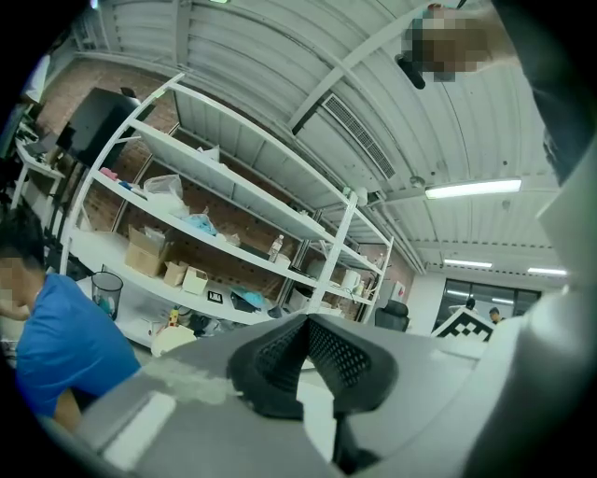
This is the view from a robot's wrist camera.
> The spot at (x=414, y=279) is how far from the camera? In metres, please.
4.15
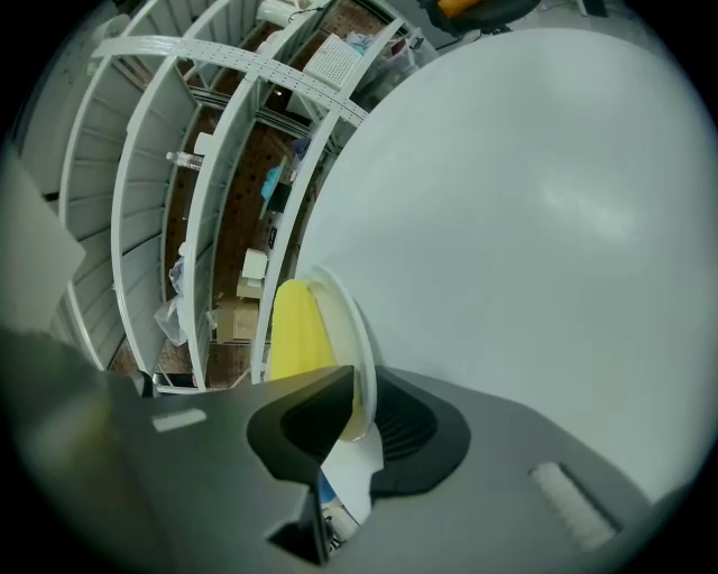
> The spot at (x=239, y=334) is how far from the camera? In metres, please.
0.89
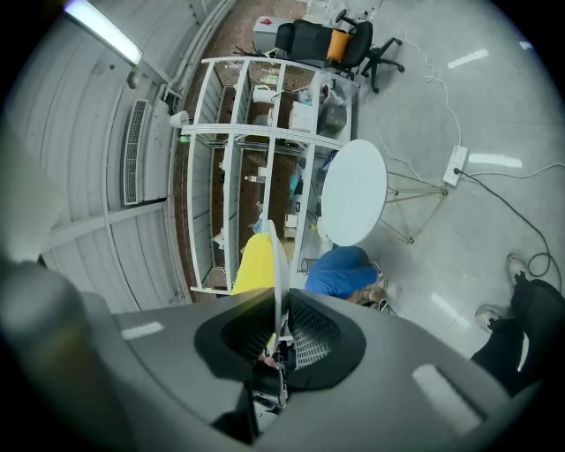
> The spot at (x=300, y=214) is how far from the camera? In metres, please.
1.48
